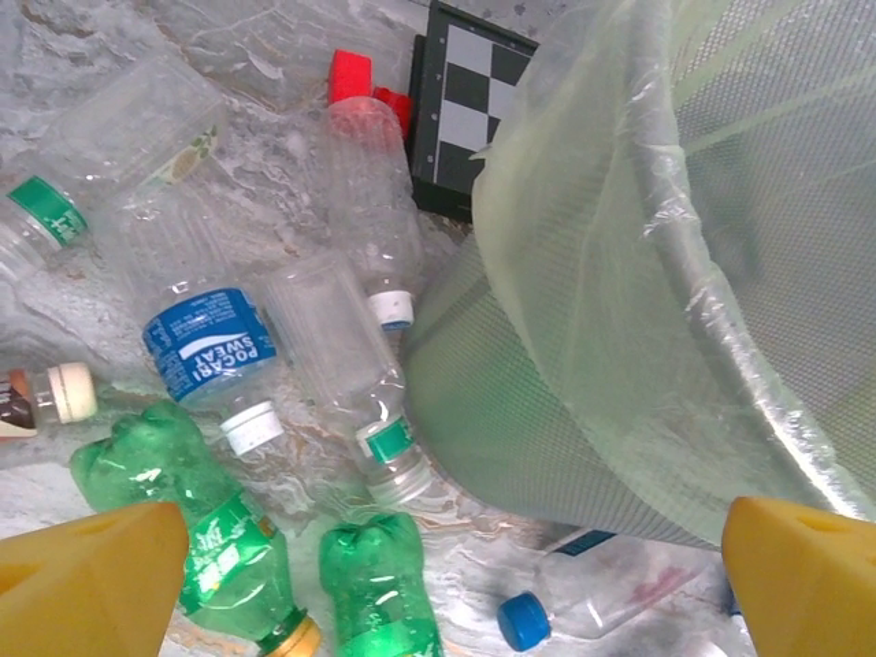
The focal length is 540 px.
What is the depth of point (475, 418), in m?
0.28
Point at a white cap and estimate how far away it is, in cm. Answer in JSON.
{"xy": [256, 424], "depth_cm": 30.3}
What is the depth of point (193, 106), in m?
0.33
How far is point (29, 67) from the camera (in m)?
0.35
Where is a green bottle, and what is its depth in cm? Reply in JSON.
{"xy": [370, 561], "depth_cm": 30.0}
